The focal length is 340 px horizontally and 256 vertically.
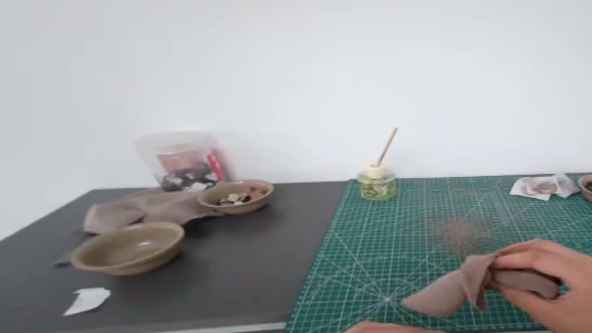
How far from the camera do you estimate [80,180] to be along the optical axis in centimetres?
108.3

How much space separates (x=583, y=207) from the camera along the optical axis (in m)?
0.467

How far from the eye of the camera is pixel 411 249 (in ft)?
1.565

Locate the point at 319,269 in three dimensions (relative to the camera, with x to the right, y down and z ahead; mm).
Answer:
(27, 184, 483)

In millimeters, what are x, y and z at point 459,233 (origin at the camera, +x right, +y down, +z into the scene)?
(238, 136, 485)

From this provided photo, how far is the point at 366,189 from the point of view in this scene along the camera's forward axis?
63.7cm

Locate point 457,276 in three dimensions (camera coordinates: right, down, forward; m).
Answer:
(0.120, 0.117, 0.246)

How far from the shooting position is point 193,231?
637mm

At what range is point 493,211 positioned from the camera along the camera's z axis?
52.2cm

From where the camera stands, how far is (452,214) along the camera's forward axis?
542mm

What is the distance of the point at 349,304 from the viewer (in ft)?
1.332

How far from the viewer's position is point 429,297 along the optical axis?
0.253 meters
